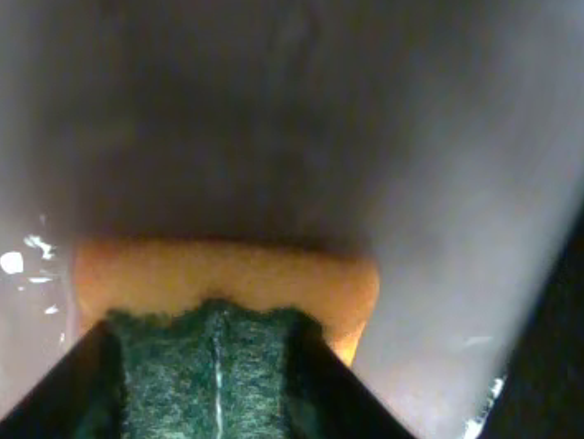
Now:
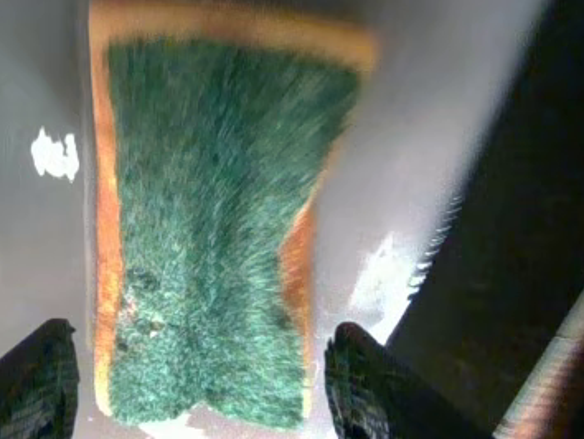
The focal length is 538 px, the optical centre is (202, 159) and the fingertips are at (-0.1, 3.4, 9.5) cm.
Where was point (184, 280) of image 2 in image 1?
out of view
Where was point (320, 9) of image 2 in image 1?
[314, 245]
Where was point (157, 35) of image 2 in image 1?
[138, 315]
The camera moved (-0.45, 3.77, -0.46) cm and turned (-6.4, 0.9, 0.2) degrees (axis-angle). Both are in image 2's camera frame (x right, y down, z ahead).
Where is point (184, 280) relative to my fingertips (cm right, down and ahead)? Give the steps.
In image 1: out of view, so can't triangulate
Depth ≈ 11.4 cm
Right of the camera = (x − centre x) × depth ÷ focal length = (184 − 202) × 11.4 ÷ 538 = -0.4 cm
Down from the camera = (y − centre y) × depth ÷ focal length = (280 − 159) × 11.4 ÷ 538 = 2.6 cm
Offset = (right, down, depth) − fingertips = (-0.4, 2.6, 11.4) − (-0.1, 3.4, 9.5) = (-0.3, -0.8, 1.9) cm
If I closed now, would that point be between the fingertips? no
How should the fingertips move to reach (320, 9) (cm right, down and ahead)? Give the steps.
In image 1: (314, 245)
Lens distortion: small
Without the rotation = (314, 245) rotated by (6.4, -0.9, -0.2) degrees = (304, 184)
Parallax in y = 184 − 9 = 175 px
Pixels from centre = 184 − 159 = 25 px
Depth = (focal length × move down − pixels from centre × move ahead) ÷ parallax = (538 × 3.77 − 25 × (-0.46)) ÷ 175 = (2028.26 − (-11.5)) ÷ 175 = 2039.76 ÷ 175 = 11.7 cm
Right of the camera = (x − centre x) × depth ÷ focal length = (320 − 202) × 11.7 ÷ 538 = 2.6 cm
Down from the camera = (y − centre y) × depth ÷ focal length = (9 − 159) × 11.7 ÷ 538 = -3.3 cm
Offset = (right, down, depth) − fingertips = (2.6, -3.3, 11.7) − (-0.1, 3.4, 9.5) = (2.7, -6.7, 2.2) cm
If I closed now, would that point be between the fingertips? no
